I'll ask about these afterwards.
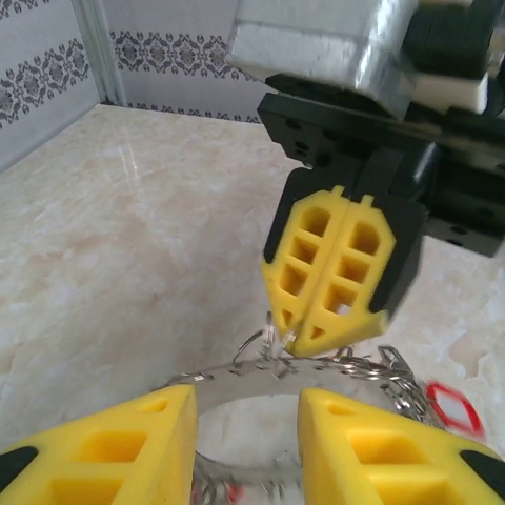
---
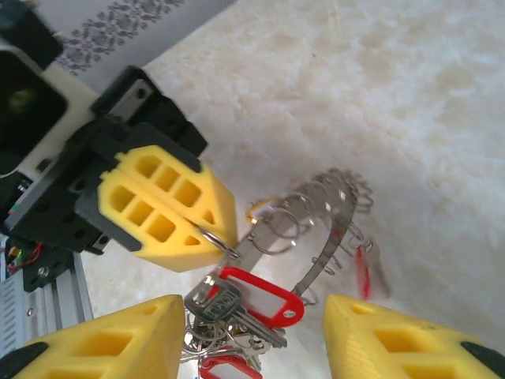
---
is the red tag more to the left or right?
Right
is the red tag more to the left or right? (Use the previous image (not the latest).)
Right
